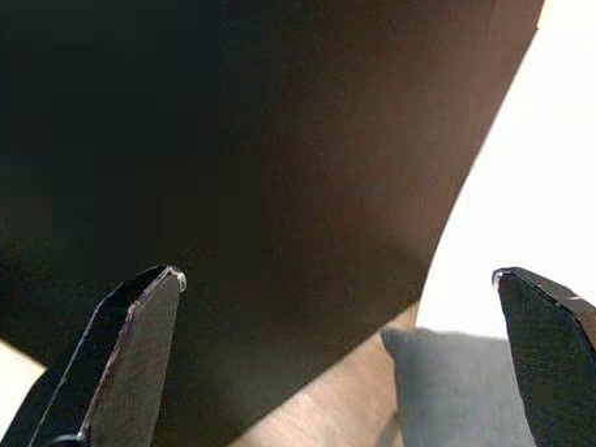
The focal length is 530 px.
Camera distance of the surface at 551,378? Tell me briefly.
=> Depth: 0.090 m.
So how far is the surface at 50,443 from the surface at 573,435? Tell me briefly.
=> roughly 0.074 m
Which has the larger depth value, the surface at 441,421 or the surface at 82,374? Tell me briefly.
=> The surface at 441,421, by depth.
